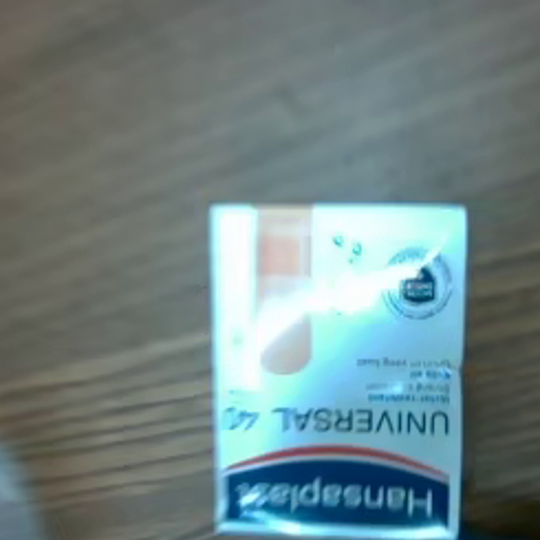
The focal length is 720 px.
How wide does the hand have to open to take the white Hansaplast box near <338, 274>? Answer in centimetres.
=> 7.8 cm
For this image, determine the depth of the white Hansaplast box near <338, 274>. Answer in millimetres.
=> 224 mm
